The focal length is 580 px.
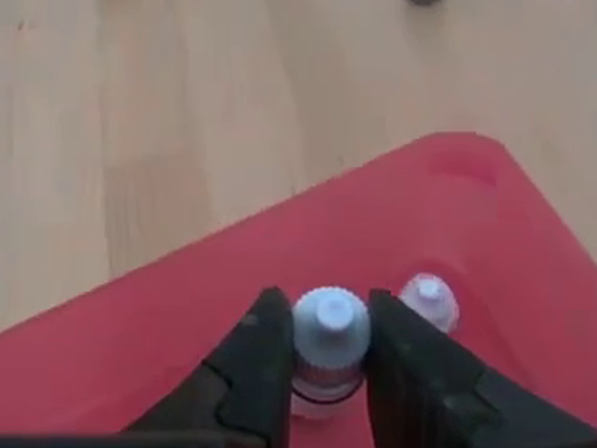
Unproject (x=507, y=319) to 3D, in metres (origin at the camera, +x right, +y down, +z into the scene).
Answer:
(0.075, 0.034, 0.209)

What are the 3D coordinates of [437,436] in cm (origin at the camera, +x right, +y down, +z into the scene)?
(1.6, 2.4, 6.5)

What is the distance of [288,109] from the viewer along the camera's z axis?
10.48 inches

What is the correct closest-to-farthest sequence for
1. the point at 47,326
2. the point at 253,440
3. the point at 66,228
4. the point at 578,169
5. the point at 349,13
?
the point at 253,440 < the point at 47,326 < the point at 578,169 < the point at 66,228 < the point at 349,13

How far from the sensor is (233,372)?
0.072 meters

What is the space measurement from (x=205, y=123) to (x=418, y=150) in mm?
128

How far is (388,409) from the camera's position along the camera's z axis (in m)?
0.085

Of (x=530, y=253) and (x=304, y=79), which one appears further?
(x=304, y=79)

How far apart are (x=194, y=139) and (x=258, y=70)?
0.048 m

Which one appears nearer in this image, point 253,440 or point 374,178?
point 253,440

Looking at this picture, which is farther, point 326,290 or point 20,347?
point 20,347

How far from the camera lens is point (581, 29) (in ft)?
0.865

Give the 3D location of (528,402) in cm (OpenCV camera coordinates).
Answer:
(2.6, 2.0, 6.5)

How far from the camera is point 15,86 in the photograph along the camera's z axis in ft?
0.982

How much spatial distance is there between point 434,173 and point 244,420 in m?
0.136

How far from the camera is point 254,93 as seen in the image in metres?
0.274

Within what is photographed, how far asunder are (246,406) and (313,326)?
0.095ft

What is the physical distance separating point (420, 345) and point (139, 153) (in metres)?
0.214

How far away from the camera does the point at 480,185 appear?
186 mm

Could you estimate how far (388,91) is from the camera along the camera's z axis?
0.263 metres

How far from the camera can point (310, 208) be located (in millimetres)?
177

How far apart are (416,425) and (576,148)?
0.656 ft

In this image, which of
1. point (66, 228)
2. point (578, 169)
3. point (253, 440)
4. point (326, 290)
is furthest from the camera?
point (66, 228)
